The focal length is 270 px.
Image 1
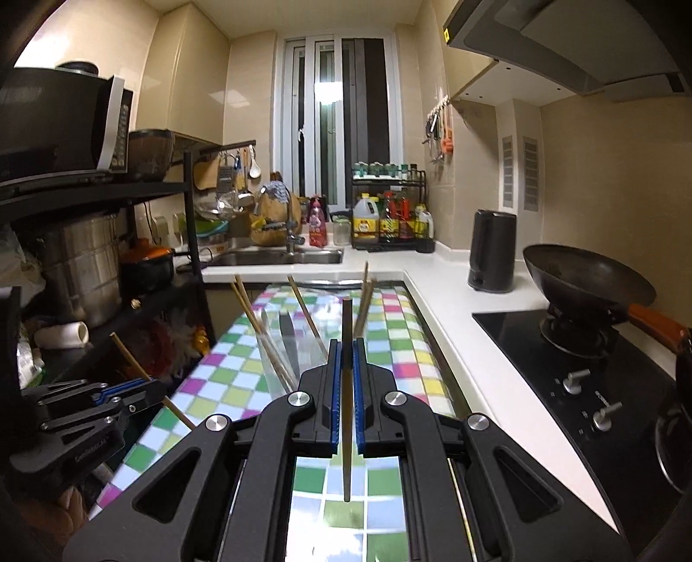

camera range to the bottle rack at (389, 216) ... 1294 mm
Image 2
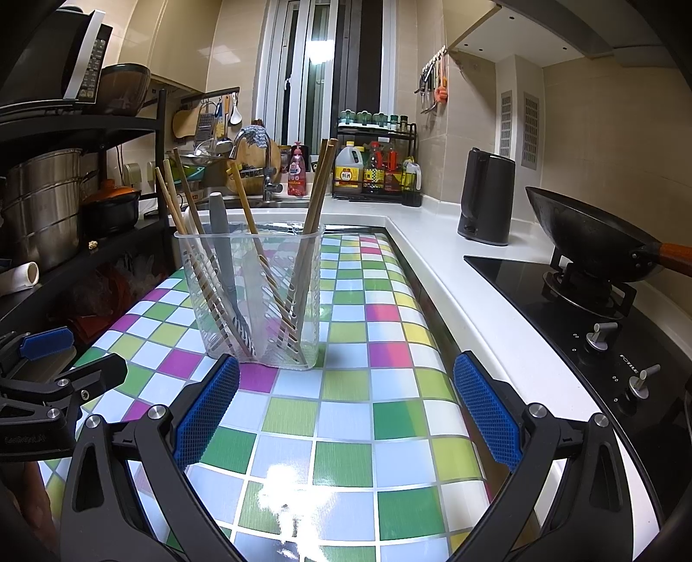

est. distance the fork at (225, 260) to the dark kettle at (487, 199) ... 619 mm
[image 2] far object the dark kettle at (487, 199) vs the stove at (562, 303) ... The dark kettle
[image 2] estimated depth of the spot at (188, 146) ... 1185 mm
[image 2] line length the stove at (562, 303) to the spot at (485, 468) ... 303 mm
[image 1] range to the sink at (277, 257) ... 1352 mm
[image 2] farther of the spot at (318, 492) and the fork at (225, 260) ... The fork at (225, 260)
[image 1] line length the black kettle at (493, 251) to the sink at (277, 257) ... 1033 mm
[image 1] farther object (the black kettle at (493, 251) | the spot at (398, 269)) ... The spot at (398, 269)
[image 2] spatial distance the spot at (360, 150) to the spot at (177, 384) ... 1197 mm
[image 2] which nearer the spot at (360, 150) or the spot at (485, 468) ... The spot at (485, 468)
